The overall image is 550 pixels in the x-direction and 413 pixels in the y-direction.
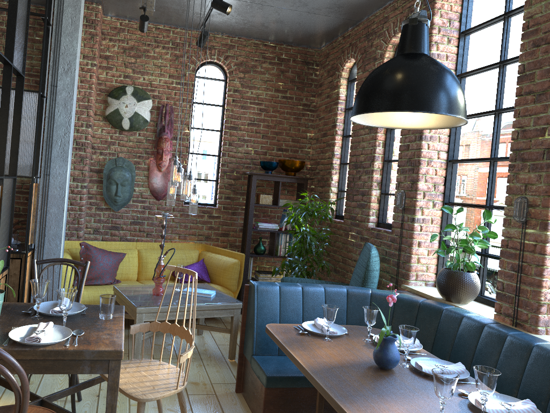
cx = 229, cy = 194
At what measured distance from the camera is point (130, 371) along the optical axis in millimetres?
2562

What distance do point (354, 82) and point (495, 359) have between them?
3.47 meters

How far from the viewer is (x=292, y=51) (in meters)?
5.94

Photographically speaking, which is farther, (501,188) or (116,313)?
(501,188)

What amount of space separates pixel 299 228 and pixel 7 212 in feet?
9.86

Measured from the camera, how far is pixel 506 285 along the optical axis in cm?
282

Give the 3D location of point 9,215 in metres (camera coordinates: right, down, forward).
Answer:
(-1.44, 0.14, 3.10)

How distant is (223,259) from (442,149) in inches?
100

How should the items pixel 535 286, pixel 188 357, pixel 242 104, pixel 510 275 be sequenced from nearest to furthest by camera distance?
pixel 188 357
pixel 535 286
pixel 510 275
pixel 242 104

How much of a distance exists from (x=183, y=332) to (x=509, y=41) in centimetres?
296

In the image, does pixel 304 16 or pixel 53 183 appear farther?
pixel 304 16

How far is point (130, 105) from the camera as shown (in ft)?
17.7

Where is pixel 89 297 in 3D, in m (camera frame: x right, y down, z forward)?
(-1.31, 0.96, 4.42)

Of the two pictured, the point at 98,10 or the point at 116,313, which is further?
the point at 98,10

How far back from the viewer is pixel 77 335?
2194 millimetres

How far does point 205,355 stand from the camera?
4117mm

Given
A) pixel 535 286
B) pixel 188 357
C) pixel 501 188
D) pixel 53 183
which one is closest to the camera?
pixel 188 357

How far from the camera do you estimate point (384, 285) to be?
13.5 feet

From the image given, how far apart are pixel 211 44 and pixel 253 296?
3.52 metres

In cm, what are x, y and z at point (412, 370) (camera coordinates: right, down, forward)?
(90, 87, 233)

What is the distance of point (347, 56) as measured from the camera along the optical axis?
5202 millimetres

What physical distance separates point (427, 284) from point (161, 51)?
384cm

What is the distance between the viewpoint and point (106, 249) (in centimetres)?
514
